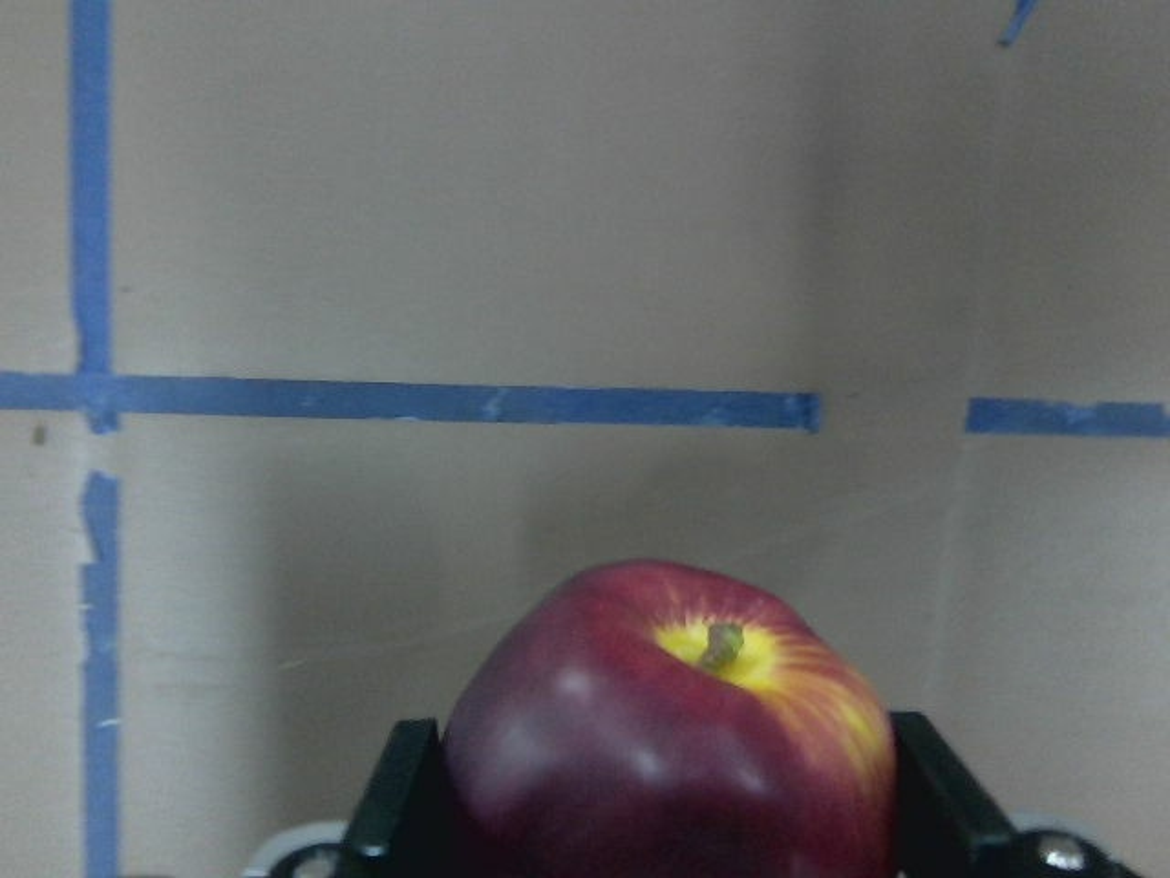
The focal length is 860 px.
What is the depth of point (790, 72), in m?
0.23
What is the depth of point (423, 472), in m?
0.24
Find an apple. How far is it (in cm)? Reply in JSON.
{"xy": [664, 727], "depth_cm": 13.1}
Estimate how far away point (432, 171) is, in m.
0.22
